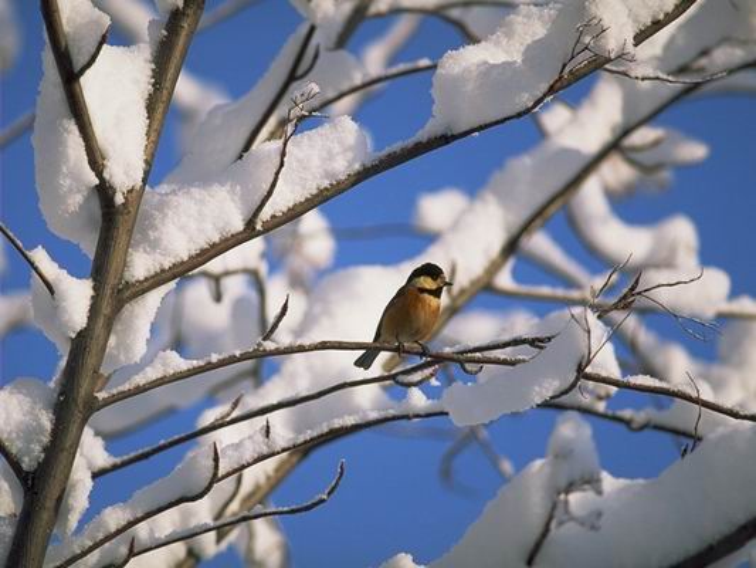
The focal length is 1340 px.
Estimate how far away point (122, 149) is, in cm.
144.0
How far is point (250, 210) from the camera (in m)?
1.479
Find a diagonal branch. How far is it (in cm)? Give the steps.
Location: (248, 517)
Edges: (134, 554), (338, 487)
Size in pixels = √((338 - 134)² + (554 - 487)²) = 215 px
True size ≈ 23.2 cm
Depth = focal length × true size / size in pixels = 1340 × 23.2 / 215 = 144.6 cm
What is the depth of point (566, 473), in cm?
173.4
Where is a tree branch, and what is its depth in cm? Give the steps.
Location: (271, 408)
Edges: (92, 472), (518, 340)
Size in pixels = √((518 - 92)² + (472 - 340)²) = 446 px
True size ≈ 48.4 cm
Depth = focal length × true size / size in pixels = 1340 × 48.4 / 446 = 145.4 cm
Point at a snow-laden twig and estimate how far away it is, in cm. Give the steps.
Location: (326, 347)
Edges: (101, 394), (548, 338)
Size in pixels = √((548 - 101)² + (394 - 338)²) = 450 px
True size ≈ 48.1 cm
Depth = focal length × true size / size in pixels = 1340 × 48.1 / 450 = 143.2 cm
